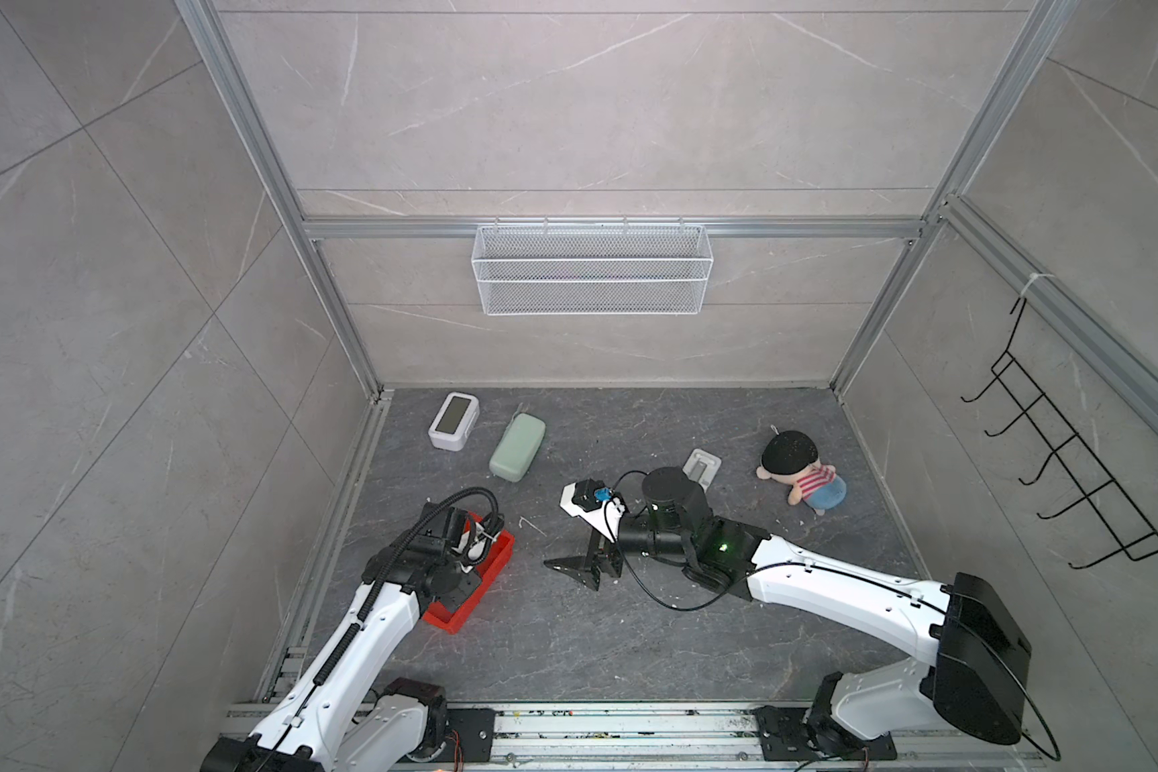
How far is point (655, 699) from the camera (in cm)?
79.0
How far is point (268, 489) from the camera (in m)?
0.866
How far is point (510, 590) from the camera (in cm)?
90.1
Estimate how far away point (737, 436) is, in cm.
113.1
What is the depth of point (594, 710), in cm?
78.4
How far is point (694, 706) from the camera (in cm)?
78.3
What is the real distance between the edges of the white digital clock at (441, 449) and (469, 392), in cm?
14.7
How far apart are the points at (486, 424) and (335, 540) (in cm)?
39.8
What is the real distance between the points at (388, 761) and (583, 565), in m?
0.316
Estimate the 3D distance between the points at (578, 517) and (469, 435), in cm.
57.8
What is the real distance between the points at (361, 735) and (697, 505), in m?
0.458
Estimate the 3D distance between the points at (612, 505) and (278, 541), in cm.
67.4
